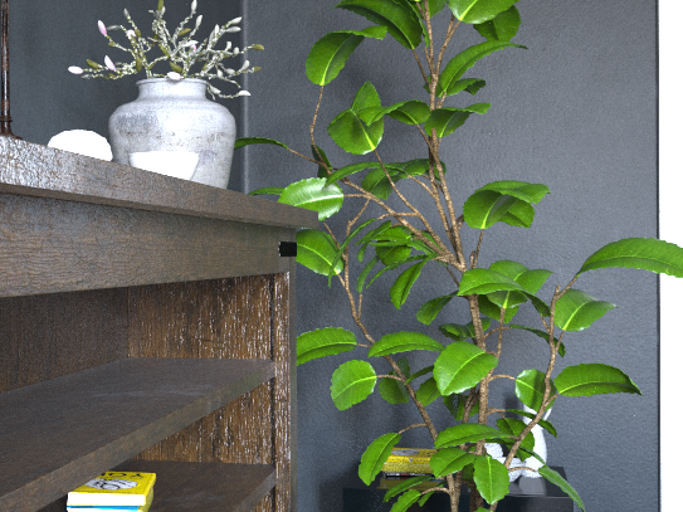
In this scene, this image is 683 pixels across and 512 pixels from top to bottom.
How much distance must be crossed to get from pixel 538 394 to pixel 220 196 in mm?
1410

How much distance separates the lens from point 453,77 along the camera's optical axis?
8.75 ft

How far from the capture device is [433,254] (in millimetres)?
2657

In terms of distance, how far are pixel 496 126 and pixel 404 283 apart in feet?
4.31

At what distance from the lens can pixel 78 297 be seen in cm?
218

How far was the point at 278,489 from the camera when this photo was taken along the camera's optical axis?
2383mm

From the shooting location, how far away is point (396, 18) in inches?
107

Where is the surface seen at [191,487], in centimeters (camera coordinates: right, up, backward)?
(-30, -46, -219)

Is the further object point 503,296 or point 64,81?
point 503,296

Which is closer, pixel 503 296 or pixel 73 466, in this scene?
pixel 73 466

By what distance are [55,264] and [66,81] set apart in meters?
1.24

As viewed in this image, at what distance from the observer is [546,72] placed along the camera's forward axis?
12.3 feet

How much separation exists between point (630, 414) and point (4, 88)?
2631mm

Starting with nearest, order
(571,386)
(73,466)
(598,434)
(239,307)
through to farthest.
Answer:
(73,466) < (239,307) < (571,386) < (598,434)

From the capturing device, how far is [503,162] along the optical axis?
3759 millimetres

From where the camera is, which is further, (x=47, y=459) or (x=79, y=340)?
(x=79, y=340)

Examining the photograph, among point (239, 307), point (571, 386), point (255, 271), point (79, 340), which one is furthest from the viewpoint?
point (571, 386)

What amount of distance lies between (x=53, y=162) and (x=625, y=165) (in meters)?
2.99

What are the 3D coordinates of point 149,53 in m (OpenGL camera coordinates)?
(-0.49, 0.52, -2.81)

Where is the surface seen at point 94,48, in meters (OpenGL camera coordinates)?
(-0.54, 0.46, -2.41)

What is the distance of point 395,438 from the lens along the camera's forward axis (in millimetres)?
2871

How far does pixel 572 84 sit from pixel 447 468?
1642mm

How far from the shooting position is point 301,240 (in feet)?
9.96
